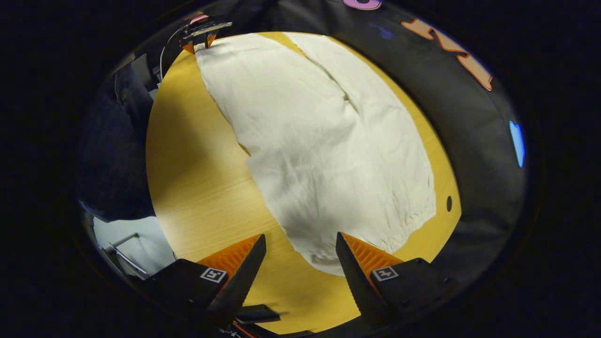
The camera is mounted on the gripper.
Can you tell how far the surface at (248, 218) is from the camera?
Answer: About 7.8 in
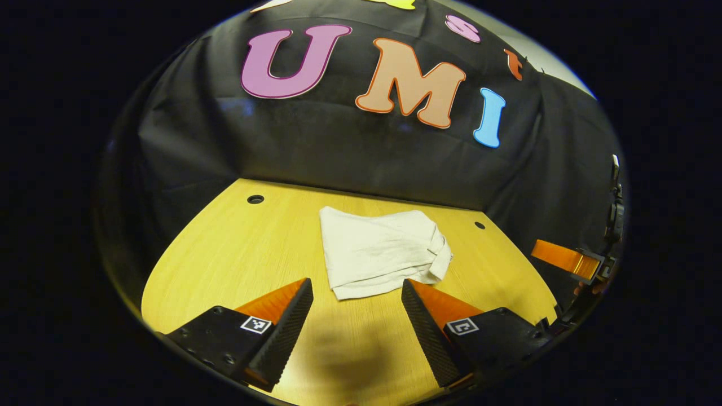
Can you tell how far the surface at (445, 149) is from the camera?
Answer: About 19.1 in
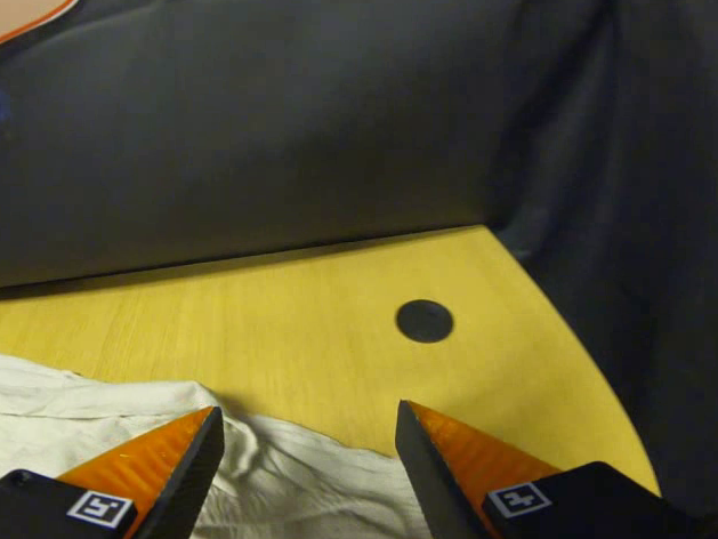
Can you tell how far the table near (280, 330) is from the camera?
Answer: About 12.5 in
